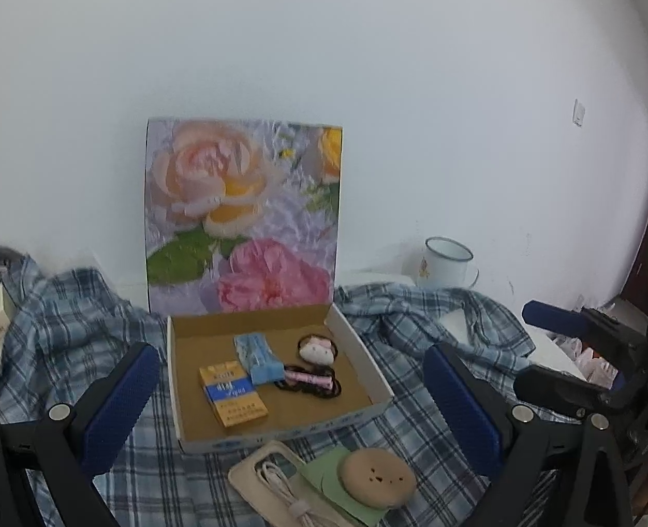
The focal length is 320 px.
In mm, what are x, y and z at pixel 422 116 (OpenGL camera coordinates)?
(204, 291, -568)

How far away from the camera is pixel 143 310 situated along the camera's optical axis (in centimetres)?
42.3

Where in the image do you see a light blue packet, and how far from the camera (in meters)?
(259,359), 0.356 meters

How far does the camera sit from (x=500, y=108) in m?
0.635

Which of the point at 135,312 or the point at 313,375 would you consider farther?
the point at 135,312

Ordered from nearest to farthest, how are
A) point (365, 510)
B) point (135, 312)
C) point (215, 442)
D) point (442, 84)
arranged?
point (365, 510) < point (215, 442) < point (135, 312) < point (442, 84)

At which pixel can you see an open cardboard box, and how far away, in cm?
[375, 382], 37.1 cm

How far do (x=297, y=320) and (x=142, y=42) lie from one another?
489 mm

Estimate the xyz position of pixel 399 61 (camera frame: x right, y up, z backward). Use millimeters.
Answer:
(152, 375, -498)

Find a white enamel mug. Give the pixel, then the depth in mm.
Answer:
(447,263), 583 mm

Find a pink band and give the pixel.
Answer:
(310, 380)

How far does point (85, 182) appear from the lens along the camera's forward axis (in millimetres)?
389

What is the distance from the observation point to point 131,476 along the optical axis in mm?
218

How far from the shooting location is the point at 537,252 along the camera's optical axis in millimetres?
949

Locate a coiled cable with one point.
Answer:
(292,507)

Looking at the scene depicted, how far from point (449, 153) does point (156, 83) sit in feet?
1.929

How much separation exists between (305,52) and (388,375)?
512 mm

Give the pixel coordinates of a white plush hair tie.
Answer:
(318, 351)

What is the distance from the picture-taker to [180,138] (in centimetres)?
39.4

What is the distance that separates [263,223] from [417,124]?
0.371 metres

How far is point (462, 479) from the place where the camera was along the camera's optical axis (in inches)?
10.75

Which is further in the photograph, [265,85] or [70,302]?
[265,85]

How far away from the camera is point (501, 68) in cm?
58.6
